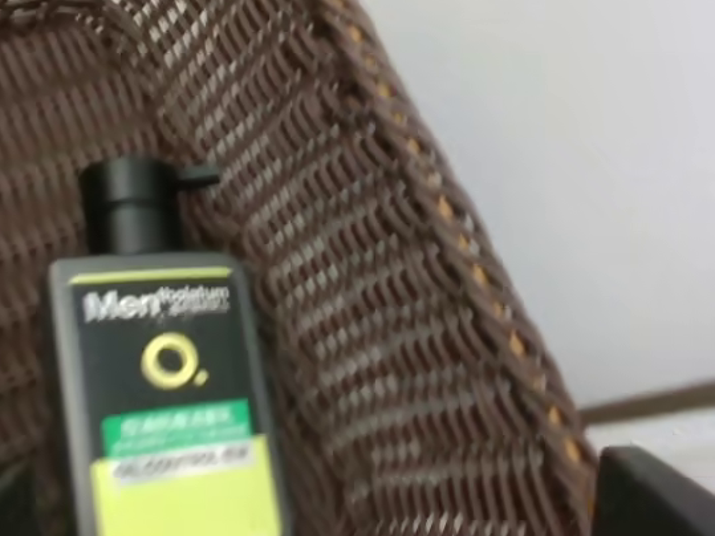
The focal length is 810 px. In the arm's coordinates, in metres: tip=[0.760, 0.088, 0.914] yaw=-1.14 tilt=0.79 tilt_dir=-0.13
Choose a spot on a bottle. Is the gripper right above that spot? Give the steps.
Bottle: pixel (169, 418)
Spot straight below the gripper: (82, 493)
Error right in the picture ≈ 0.023 m
Error up in the picture ≈ 0.020 m
Picture right, in the arm's axes = (cos(yaw), sin(yaw)) = (cos(-1.14), sin(-1.14)) = (0.418, -0.909)
Picture up, in the arm's axes = (-sin(yaw), cos(yaw)) = (0.909, 0.418)
Move = error right * picture right + error up * picture up = 0.023 * (0.418, -0.909) + 0.020 * (0.909, 0.418) = (0.028, -0.013) m
New position = tip + move = (0.760, 0.088) + (0.028, -0.013) = (0.788, 0.075) m
Length of the move = sqrt(0.028^2 + (-0.013)^2) = 0.031 m
Lined up (within 0.02 m)? 0.031 >= 0.02, so no
